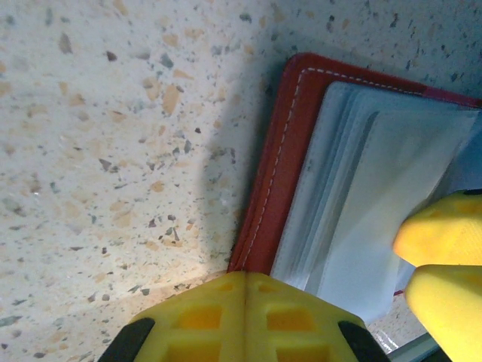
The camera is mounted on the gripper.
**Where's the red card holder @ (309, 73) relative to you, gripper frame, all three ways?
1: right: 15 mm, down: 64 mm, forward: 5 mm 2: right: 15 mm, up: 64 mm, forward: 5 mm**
2

